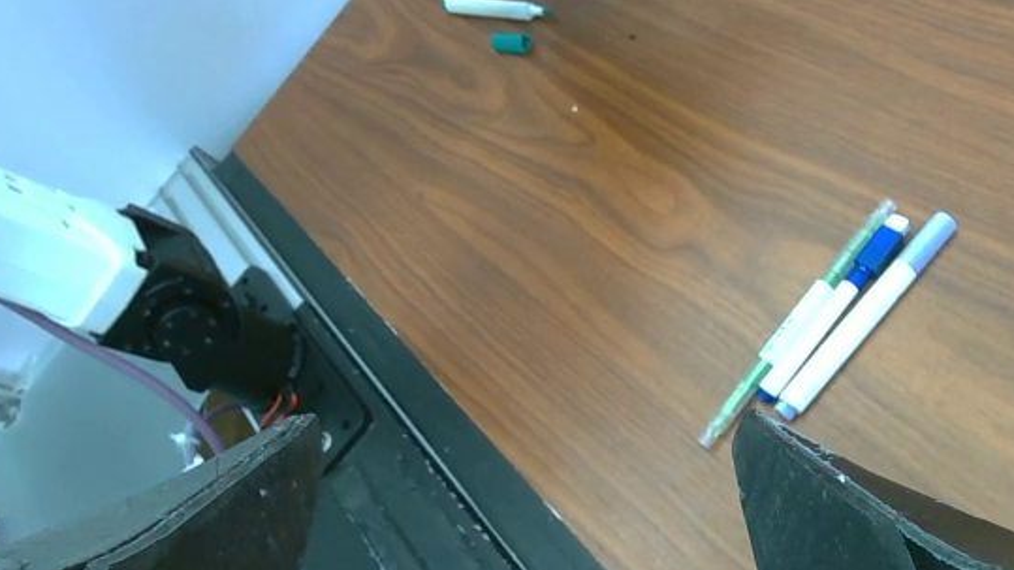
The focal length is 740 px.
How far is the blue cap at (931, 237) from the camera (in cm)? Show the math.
True size ≈ 3.0 cm
Opposite edges: (908, 265), (950, 217)
Apparent size = √((950 − 908)² + (265 − 217)²) = 64 px
Distance from the camera = focal length × true size ÷ apparent size = 740 × 3.0 ÷ 64 = 34.7 cm
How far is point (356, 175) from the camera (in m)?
0.58
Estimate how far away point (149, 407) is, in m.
0.60
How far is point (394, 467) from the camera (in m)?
0.46
